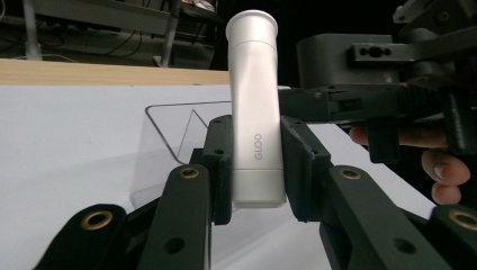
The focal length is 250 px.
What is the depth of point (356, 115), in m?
0.159
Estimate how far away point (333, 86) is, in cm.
10.1
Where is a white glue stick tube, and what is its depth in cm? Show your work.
Pixel: (252, 28)
Opposite edges: (233, 110), (278, 108)
Span in pixels = √((278 - 233)² + (110 - 108)²) = 45 px
Actual span ≈ 1.7 cm
Distance from the camera = focal length × actual span / span in pixels = 250 × 1.7 / 45 = 9.4 cm
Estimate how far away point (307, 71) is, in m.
0.105
